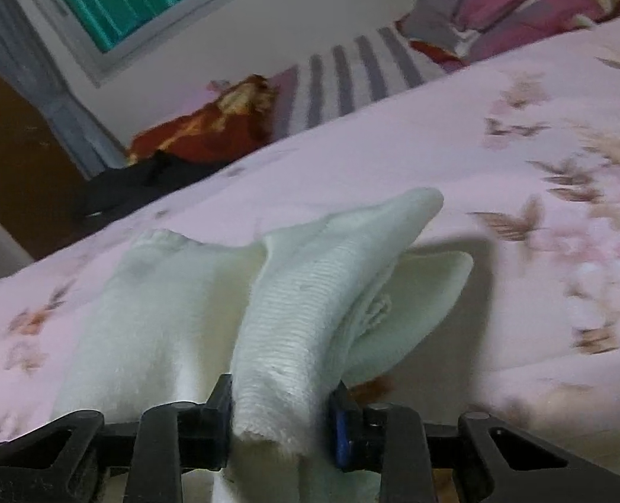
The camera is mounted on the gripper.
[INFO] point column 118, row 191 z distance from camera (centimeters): 117.2
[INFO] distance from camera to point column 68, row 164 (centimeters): 200.1
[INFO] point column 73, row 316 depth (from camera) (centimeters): 43.5
